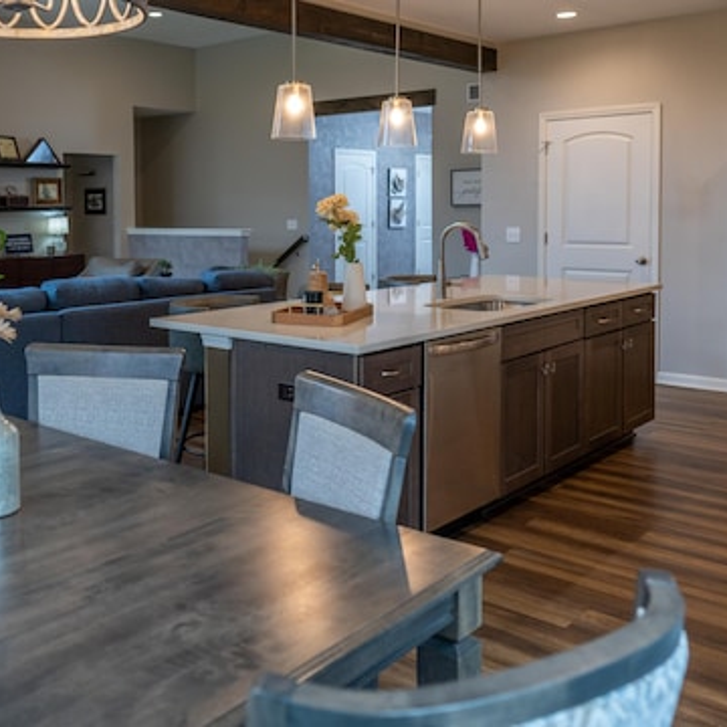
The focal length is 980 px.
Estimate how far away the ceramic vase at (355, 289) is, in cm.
397.7
